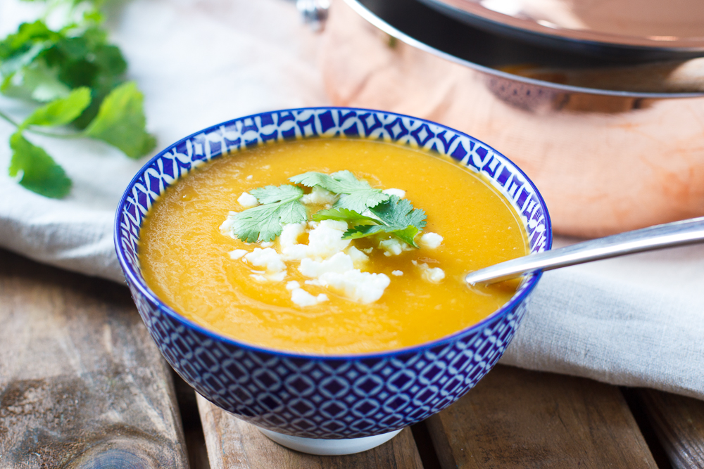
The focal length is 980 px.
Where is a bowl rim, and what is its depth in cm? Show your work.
Position in the image: (313, 356)
Edge pixels: (116, 240), (538, 271)
Apparent span = sqrt((538 - 116)^2 + (271 - 240)^2) = 423 px
Physical span: about 13.5 cm
Distance = focal length * physical span / apparent span = 980 * 13.5 / 423 = 31.3 cm
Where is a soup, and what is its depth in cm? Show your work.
Position in the image: (296, 257)
Edge pixels: (139, 251), (527, 248)
Apparent span = sqrt((527 - 139)^2 + (251 - 248)^2) = 388 px
Physical span: about 14.3 cm
Distance = focal length * physical span / apparent span = 980 * 14.3 / 388 = 36.1 cm
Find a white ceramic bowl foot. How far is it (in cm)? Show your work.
Position in the image: (329, 444)
Edge pixels: (259, 429), (396, 435)
Apparent span = sqrt((396 - 259)^2 + (435 - 429)^2) = 137 px
Physical span: about 5.0 cm
Distance = focal length * physical span / apparent span = 980 * 5.0 / 137 = 35.8 cm
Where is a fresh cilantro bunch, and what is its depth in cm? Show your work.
Position in the image: (342, 209)
Edge pixels: (238, 213), (424, 211)
Apparent span = sqrt((424 - 238)^2 + (213 - 211)^2) = 186 px
Physical span: about 7.1 cm
Distance = focal length * physical span / apparent span = 980 * 7.1 / 186 = 37.4 cm
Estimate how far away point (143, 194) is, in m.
0.38
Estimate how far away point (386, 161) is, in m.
0.42
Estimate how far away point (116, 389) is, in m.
0.40
